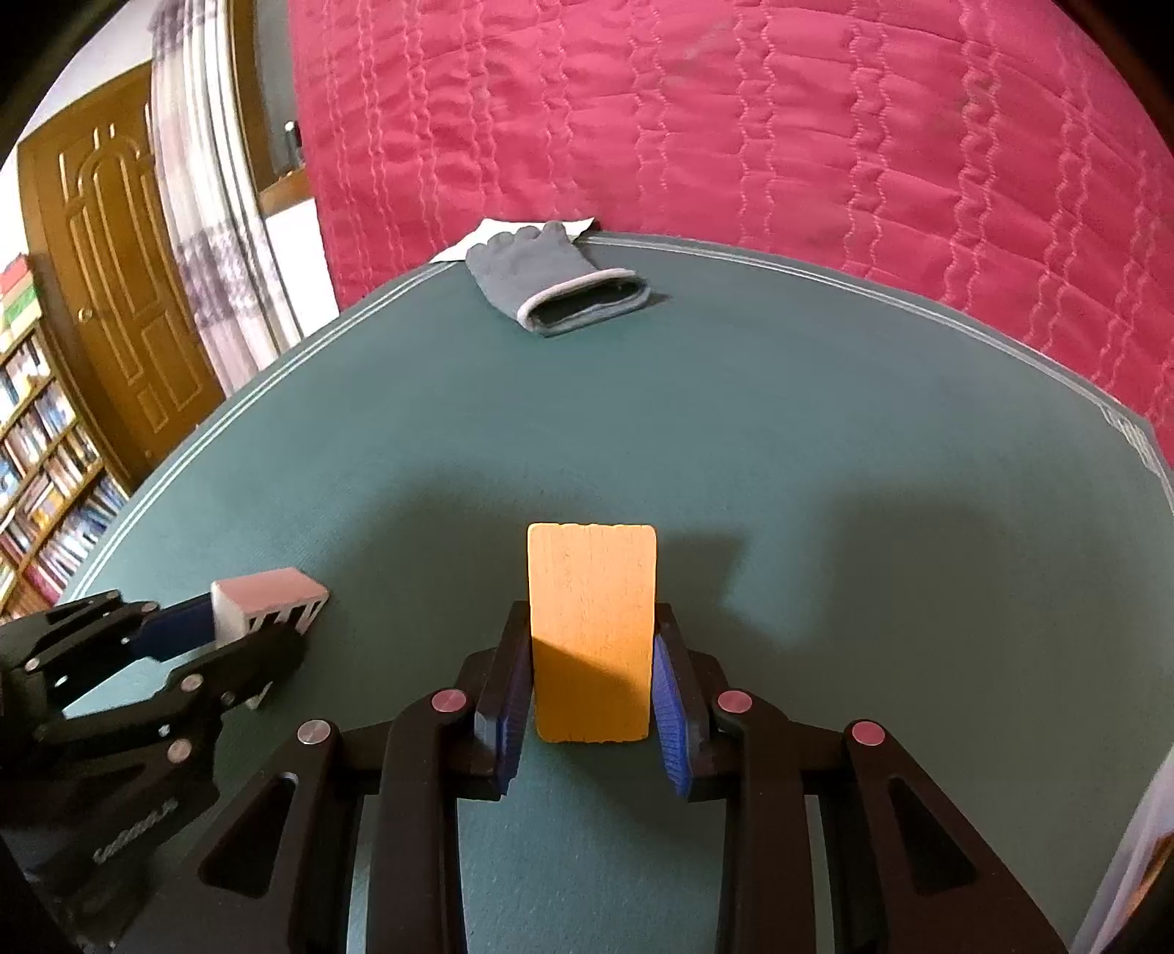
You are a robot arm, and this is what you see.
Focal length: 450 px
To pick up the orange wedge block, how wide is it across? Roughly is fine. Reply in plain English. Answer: 1in, roughly.
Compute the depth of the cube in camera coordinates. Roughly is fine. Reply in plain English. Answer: 5in from the camera.
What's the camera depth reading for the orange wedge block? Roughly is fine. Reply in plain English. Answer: About 4in from the camera.
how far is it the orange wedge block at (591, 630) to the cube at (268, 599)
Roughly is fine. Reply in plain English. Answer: Just about 5in.
